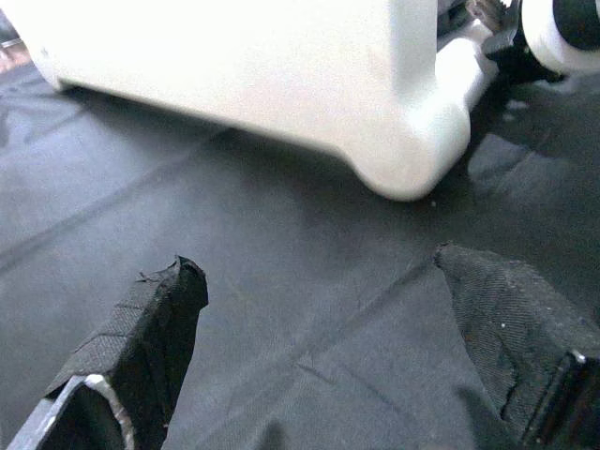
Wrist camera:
I'd like the distance from the camera to point (145, 199). (Unit: mm) Answer in a sentence.
Answer:
Point (145, 199) sits about 295 mm away.
What's the distance to point (161, 164) from the camera position, in mm? Tell me briefly.
Answer:
Somewhere near 326 mm.
Give me the range from the camera to point (571, 134). (Unit: mm) Answer in a sentence.
Answer:
It's 244 mm away.
